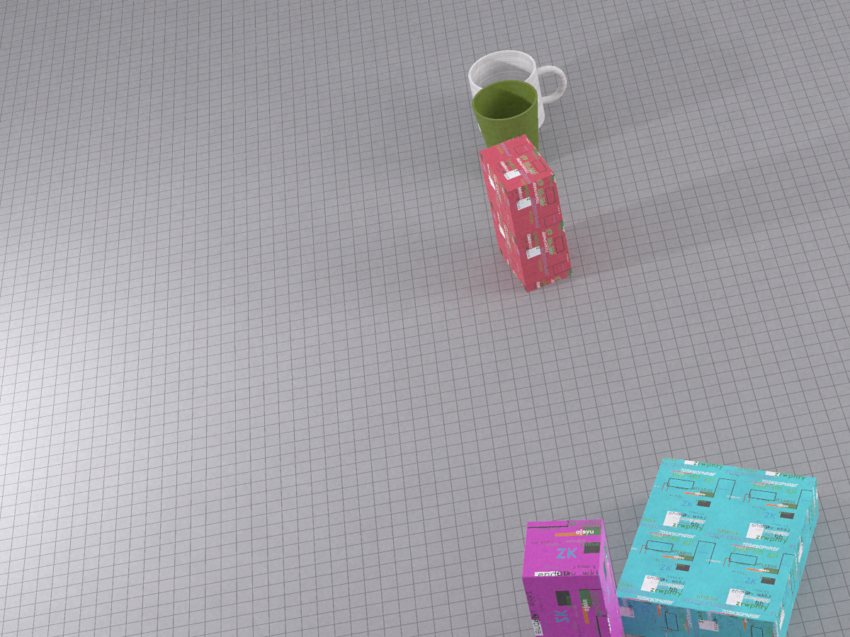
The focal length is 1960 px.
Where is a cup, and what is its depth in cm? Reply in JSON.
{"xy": [507, 112], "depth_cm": 257.9}
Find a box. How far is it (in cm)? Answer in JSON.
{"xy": [718, 552], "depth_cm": 197.0}
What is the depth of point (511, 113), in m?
2.58
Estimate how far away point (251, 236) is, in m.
2.58
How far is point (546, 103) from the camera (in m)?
2.64
